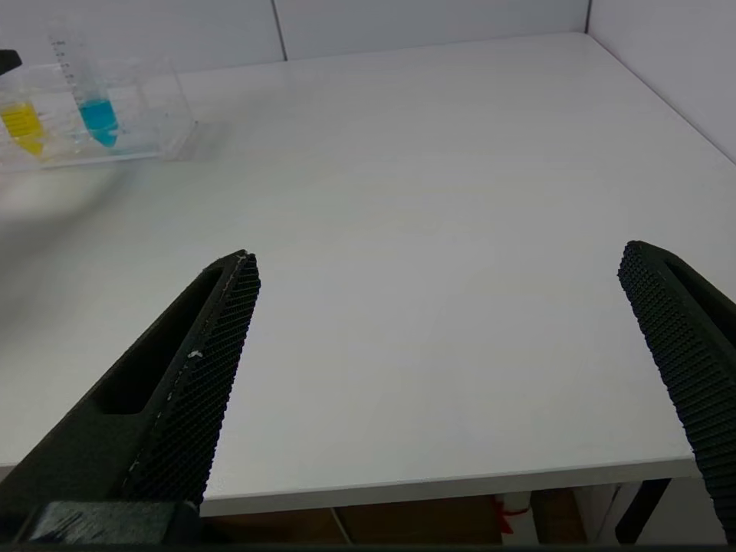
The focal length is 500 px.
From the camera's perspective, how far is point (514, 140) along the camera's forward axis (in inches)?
19.24

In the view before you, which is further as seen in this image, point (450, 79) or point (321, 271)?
point (450, 79)

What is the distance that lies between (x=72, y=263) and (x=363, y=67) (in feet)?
1.50

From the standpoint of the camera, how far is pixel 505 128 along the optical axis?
1.674ft

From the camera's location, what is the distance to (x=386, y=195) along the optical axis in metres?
0.44

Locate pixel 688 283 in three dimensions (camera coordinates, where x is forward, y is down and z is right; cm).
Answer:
(9.8, 0.1, 6.6)

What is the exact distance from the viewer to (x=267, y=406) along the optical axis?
0.29 m

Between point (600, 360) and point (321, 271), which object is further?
point (321, 271)

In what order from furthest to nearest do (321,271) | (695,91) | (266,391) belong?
(695,91) → (321,271) → (266,391)

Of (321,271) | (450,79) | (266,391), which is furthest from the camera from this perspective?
(450,79)

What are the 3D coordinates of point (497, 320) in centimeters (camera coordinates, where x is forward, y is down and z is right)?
(31.7, 2.8, 8.3)

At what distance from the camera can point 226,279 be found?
10.9 cm

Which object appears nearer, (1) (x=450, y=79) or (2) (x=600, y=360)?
(2) (x=600, y=360)

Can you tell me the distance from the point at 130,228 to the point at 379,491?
32.2cm

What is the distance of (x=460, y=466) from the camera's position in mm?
248

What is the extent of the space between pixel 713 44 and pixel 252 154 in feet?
1.49

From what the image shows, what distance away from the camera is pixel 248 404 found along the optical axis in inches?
11.49

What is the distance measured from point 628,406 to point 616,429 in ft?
0.06

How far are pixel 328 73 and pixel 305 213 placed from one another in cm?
33.8

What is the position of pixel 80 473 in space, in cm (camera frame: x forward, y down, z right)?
(6.8, 2.6, -3.8)

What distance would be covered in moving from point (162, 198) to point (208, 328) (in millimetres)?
422

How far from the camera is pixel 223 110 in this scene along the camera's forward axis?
632 mm

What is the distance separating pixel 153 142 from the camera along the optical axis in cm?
55.0
